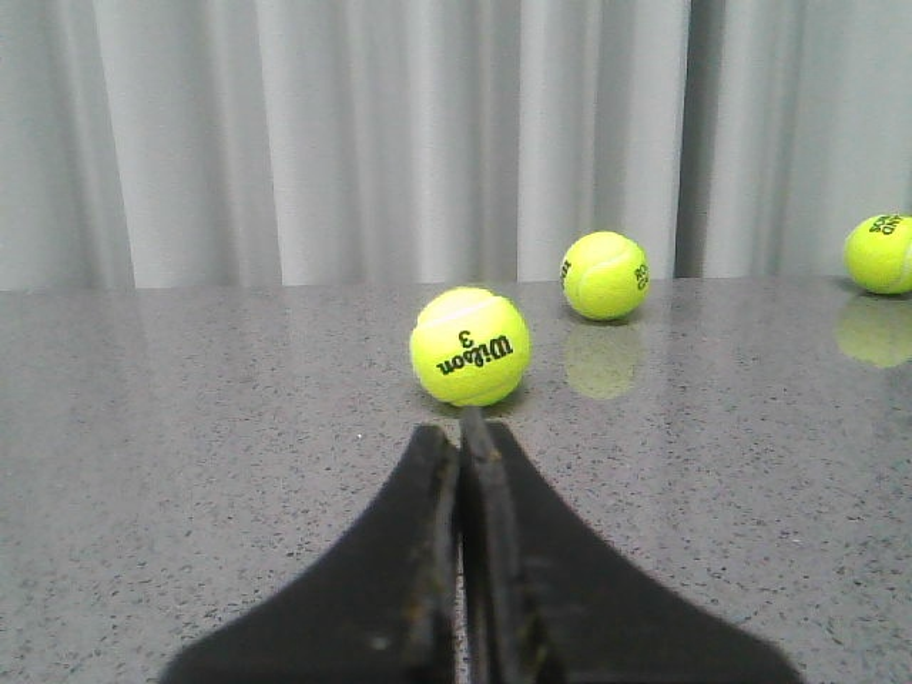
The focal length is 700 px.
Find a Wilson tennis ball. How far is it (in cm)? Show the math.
Location: (878, 245)
Edge pixels: (877, 215), (877, 292)
Span in the image = 292 - 215 = 77 px
Actual span ≈ 6.3 cm
Depth = focal length · actual span / span in the image = 700 · 6.3 / 77 = 57.3 cm
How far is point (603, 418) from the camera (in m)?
0.39
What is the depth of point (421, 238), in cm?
67.1
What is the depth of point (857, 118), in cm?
63.3
